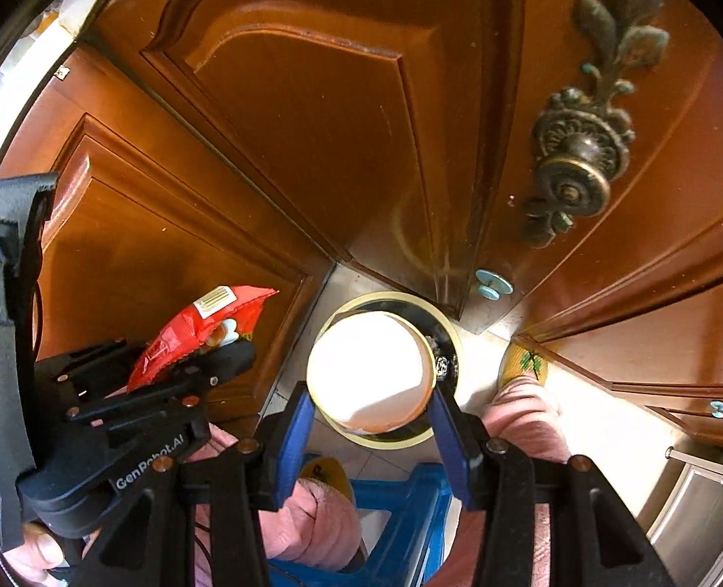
Question: How far back from the lens is the point at 597,250? Tell me briefly.
Answer: 12.2 cm from the camera.

Question: Next: the point at 292,372 or the point at 532,192, which is closer to the camera? Answer in a sentence.
Answer: The point at 532,192 sits closer.

Question: How far away does the point at 225,158 sit from the point where this was shot? Tell me briefly.
Answer: Approximately 31.4 cm.

Question: farther from camera: the point at 256,176 or the point at 493,96? Answer in a sentence.
Answer: The point at 256,176 is the farther one.

